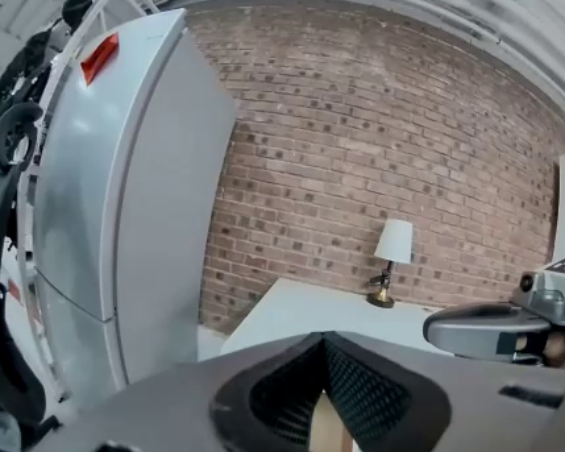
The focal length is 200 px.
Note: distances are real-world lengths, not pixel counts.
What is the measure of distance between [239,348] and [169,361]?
62.3 centimetres

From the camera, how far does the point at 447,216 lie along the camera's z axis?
31.78 inches

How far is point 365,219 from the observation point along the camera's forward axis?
0.887 metres

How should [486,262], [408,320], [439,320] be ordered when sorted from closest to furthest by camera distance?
1. [439,320]
2. [408,320]
3. [486,262]

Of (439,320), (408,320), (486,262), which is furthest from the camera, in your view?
(486,262)

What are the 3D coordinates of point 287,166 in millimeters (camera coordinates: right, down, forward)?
(21, -289, 953)

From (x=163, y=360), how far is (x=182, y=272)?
38.5 centimetres

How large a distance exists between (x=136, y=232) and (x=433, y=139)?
1326 mm

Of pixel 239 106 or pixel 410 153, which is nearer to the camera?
pixel 410 153

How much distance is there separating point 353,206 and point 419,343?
641 mm

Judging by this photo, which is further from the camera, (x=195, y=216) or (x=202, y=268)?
(x=202, y=268)

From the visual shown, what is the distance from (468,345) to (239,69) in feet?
4.632

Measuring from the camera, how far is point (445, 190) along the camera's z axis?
808 mm

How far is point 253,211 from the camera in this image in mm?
983

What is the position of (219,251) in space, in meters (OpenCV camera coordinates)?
(-0.326, 0.126, 1.017)

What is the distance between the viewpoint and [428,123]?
32.25 inches

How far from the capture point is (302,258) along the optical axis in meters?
0.942

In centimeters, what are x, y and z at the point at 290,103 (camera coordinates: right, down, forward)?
(2.3, -63.5, 95.0)

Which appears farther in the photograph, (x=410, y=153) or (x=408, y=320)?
(x=410, y=153)

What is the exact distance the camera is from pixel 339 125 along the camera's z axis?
35.72 inches

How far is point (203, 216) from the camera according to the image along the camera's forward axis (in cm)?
88.1

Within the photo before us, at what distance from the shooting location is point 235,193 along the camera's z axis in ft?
3.281

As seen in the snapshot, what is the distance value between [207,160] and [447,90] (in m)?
1.345
